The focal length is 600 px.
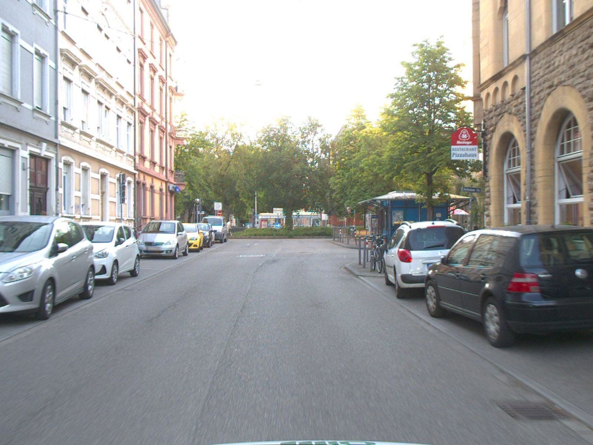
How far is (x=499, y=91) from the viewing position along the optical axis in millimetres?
16965

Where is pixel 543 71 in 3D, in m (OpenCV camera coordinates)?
(5.88, -3.43, 14.22)

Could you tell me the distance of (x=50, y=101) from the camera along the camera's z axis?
22918mm

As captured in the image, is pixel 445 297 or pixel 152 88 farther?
pixel 152 88

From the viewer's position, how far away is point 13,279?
8982mm

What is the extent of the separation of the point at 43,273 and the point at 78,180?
1784 cm

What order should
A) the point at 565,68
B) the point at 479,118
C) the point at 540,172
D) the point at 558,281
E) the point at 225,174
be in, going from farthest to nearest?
1. the point at 225,174
2. the point at 479,118
3. the point at 540,172
4. the point at 565,68
5. the point at 558,281

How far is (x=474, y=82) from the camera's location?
19879mm

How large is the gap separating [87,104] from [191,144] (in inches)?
1025

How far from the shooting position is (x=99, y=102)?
29662 millimetres

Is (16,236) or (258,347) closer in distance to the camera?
(258,347)

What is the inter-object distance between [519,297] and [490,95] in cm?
1202

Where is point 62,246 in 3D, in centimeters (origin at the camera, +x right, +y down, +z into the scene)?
(-401, 39, 1025)

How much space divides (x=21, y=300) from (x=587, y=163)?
35.7ft

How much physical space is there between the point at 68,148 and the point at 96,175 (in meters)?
4.49

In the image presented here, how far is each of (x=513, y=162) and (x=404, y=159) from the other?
51.7 ft

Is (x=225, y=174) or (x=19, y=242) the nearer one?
(x=19, y=242)

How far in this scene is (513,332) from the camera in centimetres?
721

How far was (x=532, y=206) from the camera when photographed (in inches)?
587

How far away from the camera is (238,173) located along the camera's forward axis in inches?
2432

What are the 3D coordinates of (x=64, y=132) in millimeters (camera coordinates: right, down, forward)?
(-9460, -3481, 24414)

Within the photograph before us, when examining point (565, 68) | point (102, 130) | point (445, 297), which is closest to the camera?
point (445, 297)

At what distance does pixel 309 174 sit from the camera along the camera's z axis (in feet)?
197
